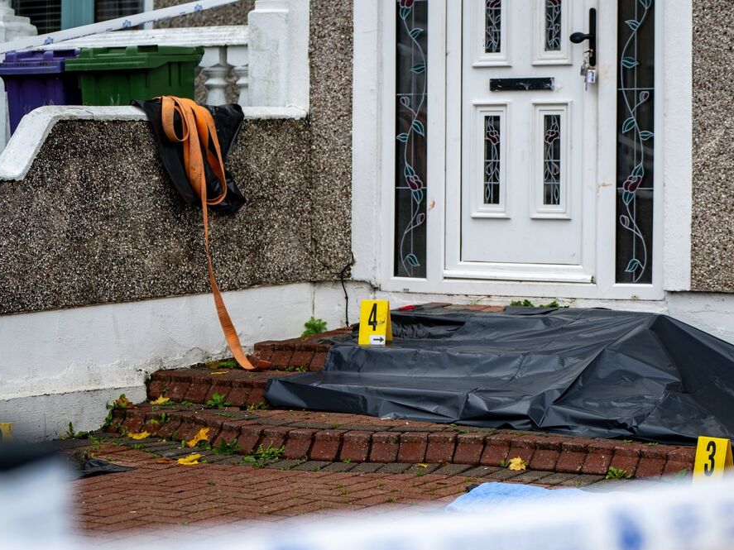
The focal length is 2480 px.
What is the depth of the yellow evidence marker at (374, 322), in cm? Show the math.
Edge pixels: (374, 299), (374, 345)
Physical span across the line of sight ≈ 19.6 cm
Span in pixels = 345 − 299 = 46 px
Depth = focal length × physical span ÷ span in pixels = 2480 × 19.6 ÷ 46 = 1056.7 cm
